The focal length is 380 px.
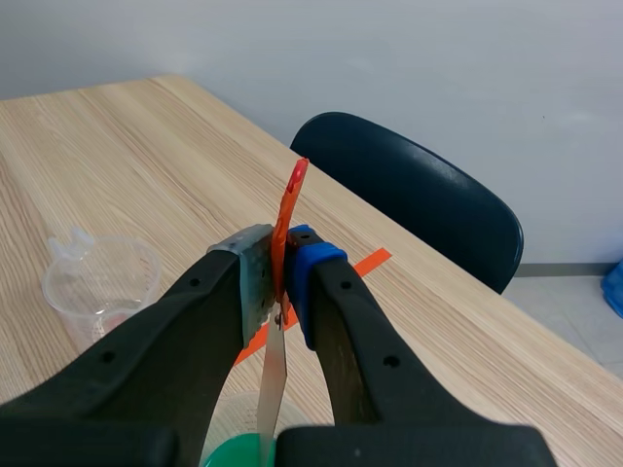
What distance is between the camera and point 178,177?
0.591 meters

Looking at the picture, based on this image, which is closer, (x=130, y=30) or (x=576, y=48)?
(x=130, y=30)

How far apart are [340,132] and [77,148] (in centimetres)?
43.3

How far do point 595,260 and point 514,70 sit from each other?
1077 mm

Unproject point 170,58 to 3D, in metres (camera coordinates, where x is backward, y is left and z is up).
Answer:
(-0.834, 0.324, 0.381)

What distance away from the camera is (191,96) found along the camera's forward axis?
79.3cm

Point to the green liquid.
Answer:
(238, 452)

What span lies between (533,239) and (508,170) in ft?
1.353

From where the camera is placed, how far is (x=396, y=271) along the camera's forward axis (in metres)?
0.514

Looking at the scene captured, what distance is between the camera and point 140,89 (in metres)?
0.783

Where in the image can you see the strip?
(274, 374)

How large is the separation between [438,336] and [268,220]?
27.5cm

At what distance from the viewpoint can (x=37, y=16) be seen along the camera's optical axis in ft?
2.439

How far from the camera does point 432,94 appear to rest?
38.68 inches

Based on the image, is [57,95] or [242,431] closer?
[242,431]

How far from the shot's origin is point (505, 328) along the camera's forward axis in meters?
0.471

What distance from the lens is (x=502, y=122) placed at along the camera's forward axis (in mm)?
1072

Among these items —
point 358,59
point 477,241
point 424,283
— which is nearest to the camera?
point 424,283

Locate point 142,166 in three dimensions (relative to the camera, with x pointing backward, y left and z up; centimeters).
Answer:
(-59.8, 27.6, 10.1)
